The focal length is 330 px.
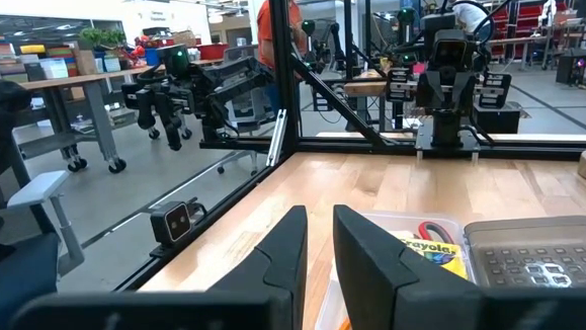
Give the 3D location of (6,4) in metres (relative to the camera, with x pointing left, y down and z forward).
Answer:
(2.727, -1.528, 3.114)

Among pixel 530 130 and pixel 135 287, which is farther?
pixel 530 130

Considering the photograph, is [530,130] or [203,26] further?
[203,26]

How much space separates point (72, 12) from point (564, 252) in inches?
180.46

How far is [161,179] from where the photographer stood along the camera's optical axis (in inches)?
119.17

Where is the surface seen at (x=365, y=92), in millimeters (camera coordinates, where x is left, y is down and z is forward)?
(-444, -441, 2006)

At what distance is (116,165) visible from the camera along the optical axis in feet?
10.994

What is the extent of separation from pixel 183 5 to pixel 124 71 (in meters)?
1.822

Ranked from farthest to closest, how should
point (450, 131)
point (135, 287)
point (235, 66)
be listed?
point (235, 66) → point (450, 131) → point (135, 287)

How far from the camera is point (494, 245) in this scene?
1.285ft

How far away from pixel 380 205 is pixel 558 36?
6609mm

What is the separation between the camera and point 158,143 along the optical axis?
428.3 centimetres

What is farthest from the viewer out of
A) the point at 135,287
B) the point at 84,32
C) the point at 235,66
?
the point at 84,32

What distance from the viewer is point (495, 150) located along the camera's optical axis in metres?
0.673

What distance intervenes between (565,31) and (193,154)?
598.1cm

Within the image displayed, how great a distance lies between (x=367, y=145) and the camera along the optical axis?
2.521 ft

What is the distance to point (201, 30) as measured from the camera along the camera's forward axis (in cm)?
482.8

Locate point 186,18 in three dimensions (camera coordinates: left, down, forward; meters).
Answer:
(1.511, -2.079, 4.657)

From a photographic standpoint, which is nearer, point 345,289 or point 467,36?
point 345,289

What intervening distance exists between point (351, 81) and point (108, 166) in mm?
2675

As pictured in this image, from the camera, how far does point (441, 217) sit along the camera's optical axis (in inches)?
18.46

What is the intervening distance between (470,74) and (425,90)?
0.069 m

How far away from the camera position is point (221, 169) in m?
3.194
